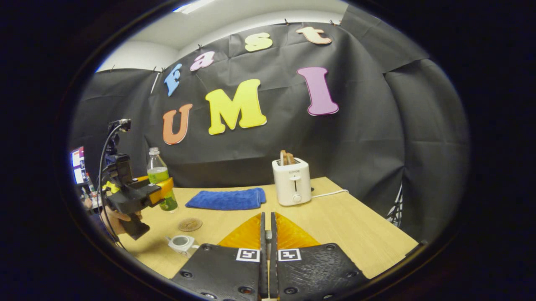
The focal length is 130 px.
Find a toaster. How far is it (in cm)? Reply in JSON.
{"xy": [291, 174], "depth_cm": 42.2}
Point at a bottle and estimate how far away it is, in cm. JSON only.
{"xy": [157, 176], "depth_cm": 21.7}
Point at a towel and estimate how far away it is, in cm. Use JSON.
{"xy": [240, 200], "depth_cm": 51.7}
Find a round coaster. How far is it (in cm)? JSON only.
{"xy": [190, 224], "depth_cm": 34.0}
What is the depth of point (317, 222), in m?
0.31
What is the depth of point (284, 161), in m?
0.52
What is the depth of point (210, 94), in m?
0.72
